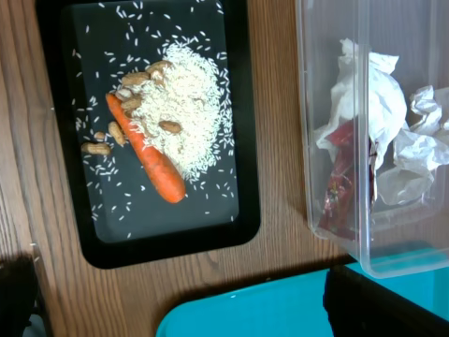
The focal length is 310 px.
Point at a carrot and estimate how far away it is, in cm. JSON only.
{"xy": [166, 181], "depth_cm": 31.3}
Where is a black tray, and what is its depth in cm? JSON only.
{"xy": [163, 230], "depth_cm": 34.6}
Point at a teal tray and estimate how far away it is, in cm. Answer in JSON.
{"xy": [275, 308], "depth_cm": 39.2}
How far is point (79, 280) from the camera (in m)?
0.340
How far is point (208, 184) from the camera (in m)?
0.344
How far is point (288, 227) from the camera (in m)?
0.375
